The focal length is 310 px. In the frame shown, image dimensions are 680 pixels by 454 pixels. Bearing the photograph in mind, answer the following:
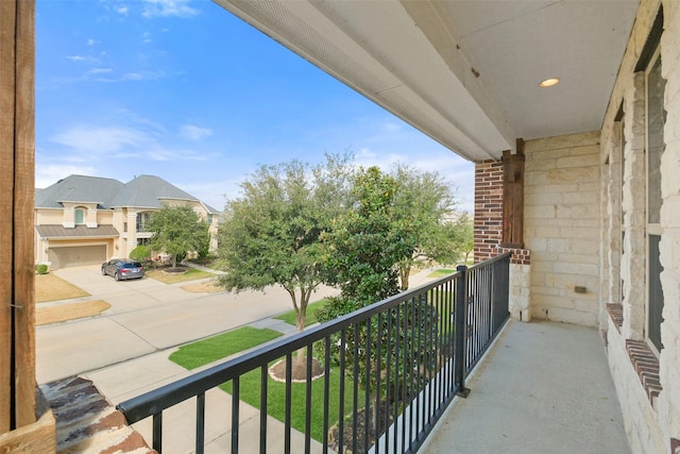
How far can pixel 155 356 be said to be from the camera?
6.77 metres

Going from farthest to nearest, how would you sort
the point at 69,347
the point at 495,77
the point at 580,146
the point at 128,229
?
the point at 128,229
the point at 69,347
the point at 580,146
the point at 495,77

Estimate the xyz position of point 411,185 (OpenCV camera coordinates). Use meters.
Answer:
(2.40, -1.38, 10.20)

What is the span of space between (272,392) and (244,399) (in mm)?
460

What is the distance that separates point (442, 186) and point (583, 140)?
22.9ft

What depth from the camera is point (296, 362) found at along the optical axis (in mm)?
6422

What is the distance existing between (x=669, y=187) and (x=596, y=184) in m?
2.95

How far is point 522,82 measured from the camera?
246cm

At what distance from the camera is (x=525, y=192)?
396cm

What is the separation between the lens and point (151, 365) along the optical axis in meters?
6.36

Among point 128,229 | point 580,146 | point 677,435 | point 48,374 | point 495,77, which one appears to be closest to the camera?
point 677,435

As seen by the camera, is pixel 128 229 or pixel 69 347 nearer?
pixel 69 347

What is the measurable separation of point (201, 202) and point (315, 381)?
62.8ft

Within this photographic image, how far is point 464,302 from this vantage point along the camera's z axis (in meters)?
2.12

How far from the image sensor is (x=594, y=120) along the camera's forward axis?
3242mm

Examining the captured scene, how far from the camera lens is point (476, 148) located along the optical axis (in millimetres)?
3643

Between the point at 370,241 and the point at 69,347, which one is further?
the point at 69,347

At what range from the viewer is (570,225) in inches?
145

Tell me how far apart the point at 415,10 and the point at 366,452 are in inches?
77.3

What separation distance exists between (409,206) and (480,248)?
11.1 ft

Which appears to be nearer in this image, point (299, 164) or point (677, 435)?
point (677, 435)

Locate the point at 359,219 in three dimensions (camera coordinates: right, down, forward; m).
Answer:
(0.28, -0.11, 4.37)

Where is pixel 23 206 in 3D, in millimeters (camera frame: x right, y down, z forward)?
(-499, -32, 482)
